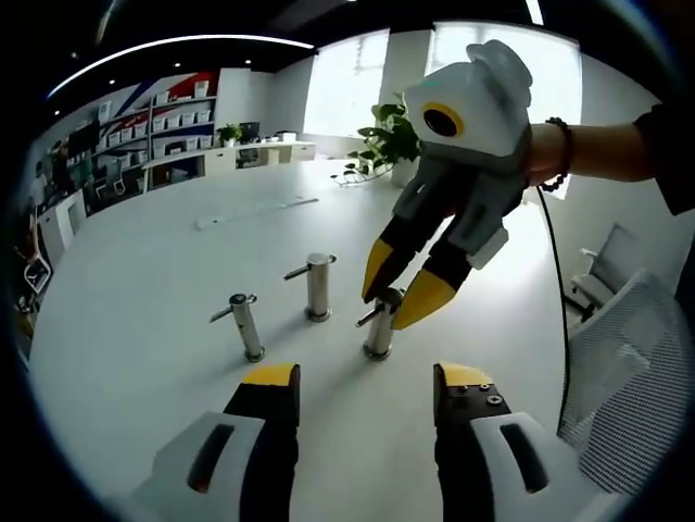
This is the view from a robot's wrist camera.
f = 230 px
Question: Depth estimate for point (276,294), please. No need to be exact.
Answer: 24 centimeters or so.

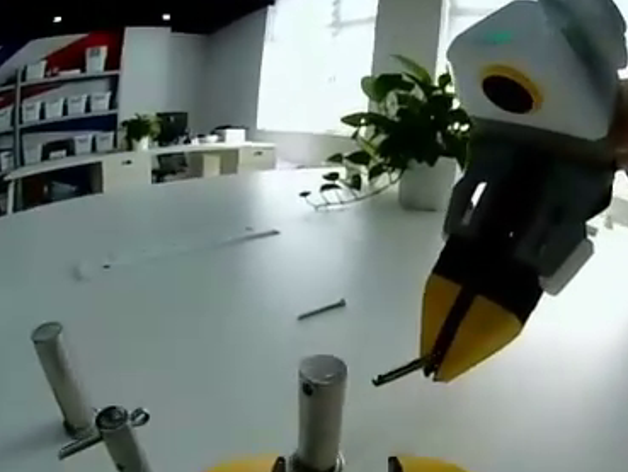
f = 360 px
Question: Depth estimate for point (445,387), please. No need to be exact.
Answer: 22 centimeters or so.

